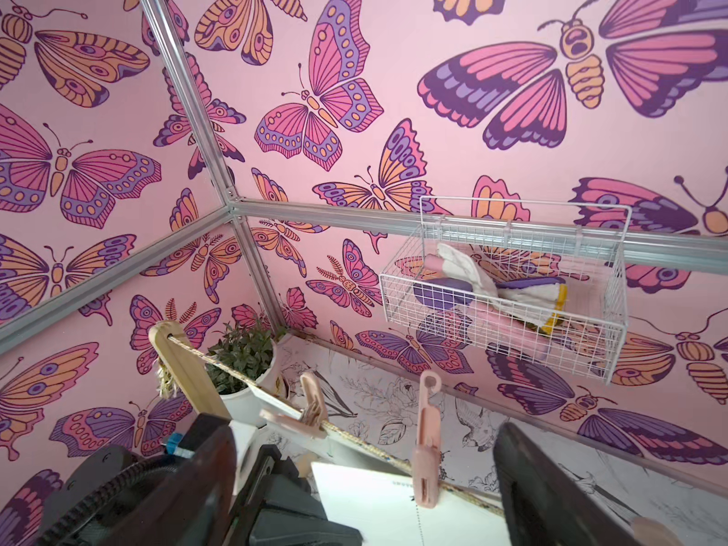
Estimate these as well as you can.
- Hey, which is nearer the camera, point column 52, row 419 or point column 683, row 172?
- Should be point column 683, row 172.
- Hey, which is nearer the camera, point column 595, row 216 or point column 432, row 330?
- Should be point column 595, row 216.
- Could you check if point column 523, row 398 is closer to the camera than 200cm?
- Yes
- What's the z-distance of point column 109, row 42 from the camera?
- Around 54.6cm.
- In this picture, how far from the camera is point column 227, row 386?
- 64.6cm from the camera.
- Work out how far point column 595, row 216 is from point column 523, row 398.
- 39.4cm or so.
